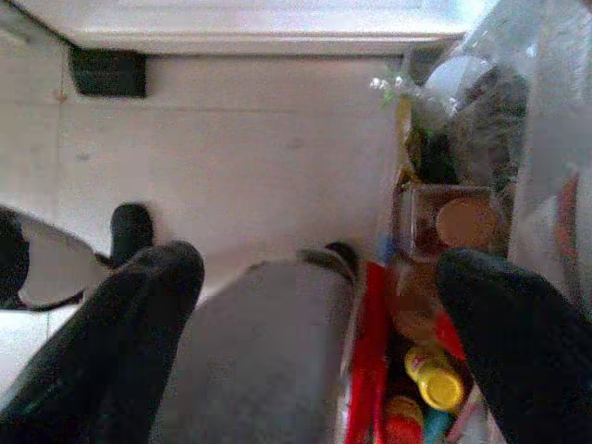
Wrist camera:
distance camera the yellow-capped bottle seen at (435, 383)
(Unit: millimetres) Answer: The yellow-capped bottle seen at (435, 383) sits about 348 millimetres away.
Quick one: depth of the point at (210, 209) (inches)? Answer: Looks like 24.9 inches.
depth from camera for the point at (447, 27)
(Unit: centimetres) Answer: I'd estimate 52.4 centimetres.
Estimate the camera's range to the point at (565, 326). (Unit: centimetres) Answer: Approximately 6.5 centimetres.
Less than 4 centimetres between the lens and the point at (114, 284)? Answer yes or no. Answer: No.
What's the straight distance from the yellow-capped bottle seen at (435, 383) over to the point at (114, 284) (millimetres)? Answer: The distance is about 350 millimetres.
